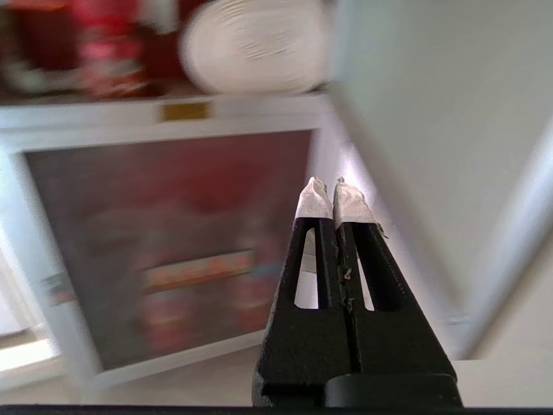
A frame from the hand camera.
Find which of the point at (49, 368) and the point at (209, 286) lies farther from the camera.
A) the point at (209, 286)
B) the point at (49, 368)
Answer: B) the point at (49, 368)
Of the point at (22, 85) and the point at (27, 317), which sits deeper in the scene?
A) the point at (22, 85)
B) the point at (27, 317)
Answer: B) the point at (27, 317)
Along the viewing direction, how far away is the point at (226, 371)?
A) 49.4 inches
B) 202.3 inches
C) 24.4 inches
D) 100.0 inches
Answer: A) 49.4 inches
